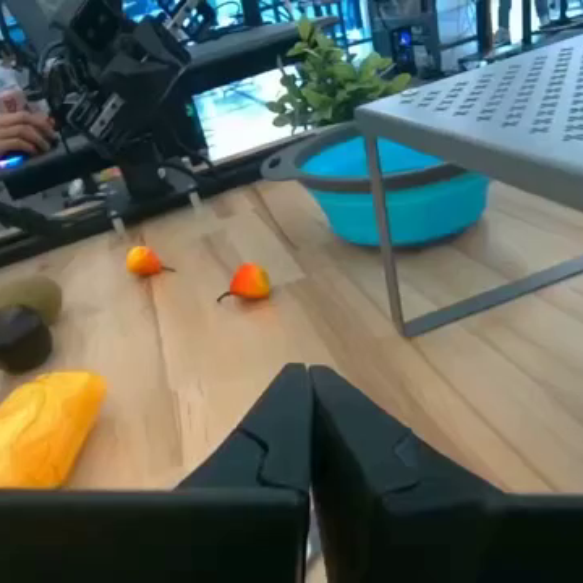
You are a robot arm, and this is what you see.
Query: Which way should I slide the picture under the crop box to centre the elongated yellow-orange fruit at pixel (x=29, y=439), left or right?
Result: right
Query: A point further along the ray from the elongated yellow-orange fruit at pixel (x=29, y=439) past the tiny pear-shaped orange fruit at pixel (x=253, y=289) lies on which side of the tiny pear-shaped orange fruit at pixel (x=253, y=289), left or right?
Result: right
